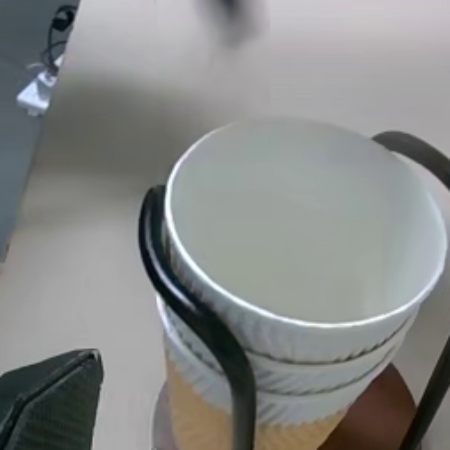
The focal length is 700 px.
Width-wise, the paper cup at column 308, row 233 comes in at 7 cm.
